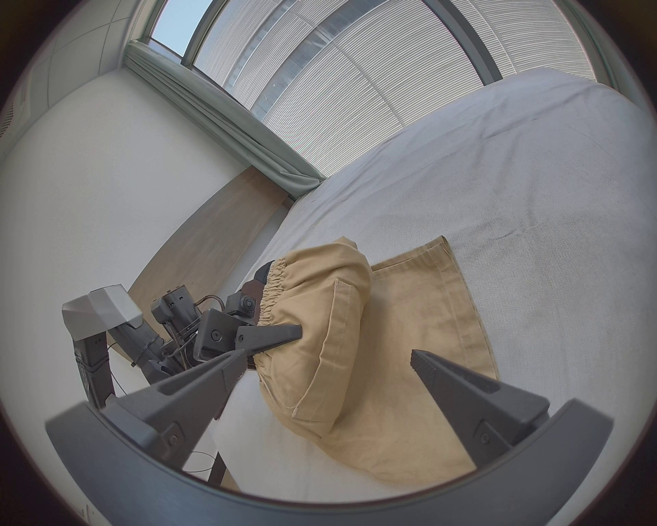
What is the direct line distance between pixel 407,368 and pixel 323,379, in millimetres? 100 millimetres
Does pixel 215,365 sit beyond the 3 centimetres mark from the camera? Yes
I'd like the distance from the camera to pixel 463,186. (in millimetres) 254 millimetres
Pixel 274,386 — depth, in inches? 4.9 inches
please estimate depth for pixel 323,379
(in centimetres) 12.6 centimetres
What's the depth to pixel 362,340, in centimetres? 22.8 centimetres
